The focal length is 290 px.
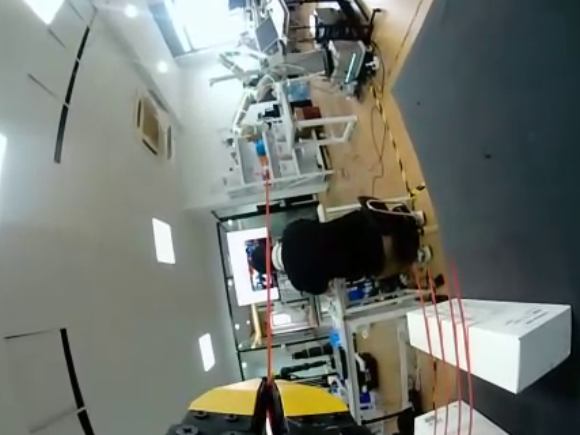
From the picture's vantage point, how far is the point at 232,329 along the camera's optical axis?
232.98 inches

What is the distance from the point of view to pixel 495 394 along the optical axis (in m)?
0.31

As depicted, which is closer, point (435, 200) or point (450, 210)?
point (450, 210)

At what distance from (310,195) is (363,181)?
2.60 m

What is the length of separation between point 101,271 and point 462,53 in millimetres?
2665

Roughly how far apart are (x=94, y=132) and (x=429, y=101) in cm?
285.1

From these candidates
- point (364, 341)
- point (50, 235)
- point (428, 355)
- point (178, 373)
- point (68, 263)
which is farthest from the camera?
point (364, 341)

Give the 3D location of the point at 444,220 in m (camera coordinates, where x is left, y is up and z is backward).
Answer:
(-0.291, 0.002, -0.484)

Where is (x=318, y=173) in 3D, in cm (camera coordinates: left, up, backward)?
(-46.0, 71.5, -457.3)

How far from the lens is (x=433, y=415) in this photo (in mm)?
388

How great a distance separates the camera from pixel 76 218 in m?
1.85

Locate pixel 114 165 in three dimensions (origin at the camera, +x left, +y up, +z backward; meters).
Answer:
(1.828, 0.617, -2.600)

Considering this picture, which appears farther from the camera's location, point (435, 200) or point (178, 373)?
point (178, 373)

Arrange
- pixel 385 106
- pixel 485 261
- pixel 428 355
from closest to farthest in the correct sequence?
pixel 485 261 < pixel 428 355 < pixel 385 106

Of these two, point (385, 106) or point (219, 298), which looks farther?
point (219, 298)

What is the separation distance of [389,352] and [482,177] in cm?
320.6

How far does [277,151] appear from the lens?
467.5cm

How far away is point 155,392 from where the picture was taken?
239.0 cm

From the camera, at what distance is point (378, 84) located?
223.0cm

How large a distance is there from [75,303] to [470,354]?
230.5cm

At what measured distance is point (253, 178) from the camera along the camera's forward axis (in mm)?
4695

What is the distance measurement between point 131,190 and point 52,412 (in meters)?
2.46

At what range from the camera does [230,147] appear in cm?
491.2
